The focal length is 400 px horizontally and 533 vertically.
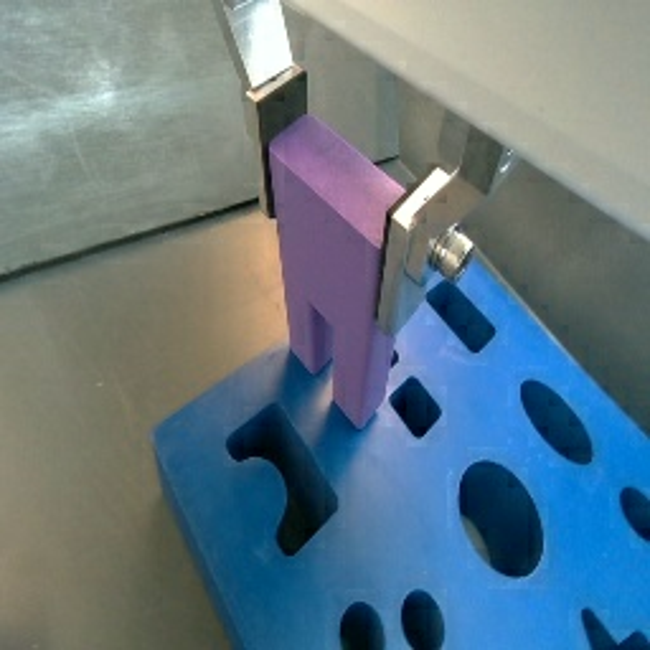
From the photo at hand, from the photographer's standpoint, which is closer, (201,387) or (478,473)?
(478,473)

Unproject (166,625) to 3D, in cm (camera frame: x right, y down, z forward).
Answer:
(-7.2, 10.8, 18.7)

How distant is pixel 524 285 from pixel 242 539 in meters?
0.30

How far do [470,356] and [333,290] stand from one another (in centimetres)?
13.1

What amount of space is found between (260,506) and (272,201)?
0.10m

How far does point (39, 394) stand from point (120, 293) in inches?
2.78

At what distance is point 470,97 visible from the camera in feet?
0.25

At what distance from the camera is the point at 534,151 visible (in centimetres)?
7.1

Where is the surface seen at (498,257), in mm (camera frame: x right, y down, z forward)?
(167, -46, 363)

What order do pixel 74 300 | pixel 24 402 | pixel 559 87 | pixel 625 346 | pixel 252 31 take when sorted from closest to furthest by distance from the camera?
pixel 559 87 → pixel 252 31 → pixel 24 402 → pixel 74 300 → pixel 625 346

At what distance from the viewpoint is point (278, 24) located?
125 mm

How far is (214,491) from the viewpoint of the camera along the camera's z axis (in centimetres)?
17.2

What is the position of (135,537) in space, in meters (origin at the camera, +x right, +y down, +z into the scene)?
(-0.094, 0.082, 0.203)

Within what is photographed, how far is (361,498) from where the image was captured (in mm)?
183

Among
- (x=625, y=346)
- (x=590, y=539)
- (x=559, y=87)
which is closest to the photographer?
(x=559, y=87)

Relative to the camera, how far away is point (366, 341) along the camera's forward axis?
0.470 ft

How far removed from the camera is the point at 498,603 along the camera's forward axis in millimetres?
170

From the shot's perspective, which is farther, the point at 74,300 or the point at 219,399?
the point at 74,300

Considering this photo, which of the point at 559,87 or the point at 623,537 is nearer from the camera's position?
the point at 559,87

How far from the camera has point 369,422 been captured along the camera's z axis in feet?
0.67

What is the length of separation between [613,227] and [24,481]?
0.40 metres

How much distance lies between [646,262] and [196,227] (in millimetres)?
334

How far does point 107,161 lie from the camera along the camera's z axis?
0.29 m
